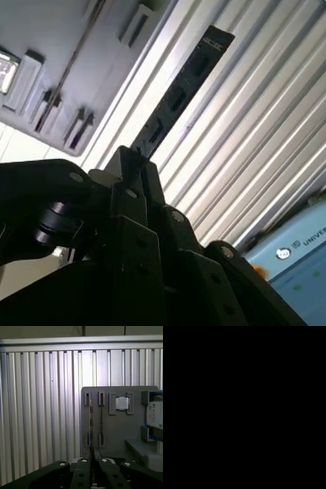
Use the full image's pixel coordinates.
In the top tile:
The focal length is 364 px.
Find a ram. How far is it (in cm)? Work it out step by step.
Pixel: (183, 86)
Opposite edges: (139, 151), (222, 30)
Size in pixels = sqrt((222 - 139)^2 + (151 - 30)^2) = 147 px
Actual size ≈ 5.6 cm
Distance from the camera = focal length * actual size / size in pixels = 364 * 5.6 / 147 = 13.9 cm
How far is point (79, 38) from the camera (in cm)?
31.6
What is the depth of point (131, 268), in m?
0.080
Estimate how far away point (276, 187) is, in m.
0.409
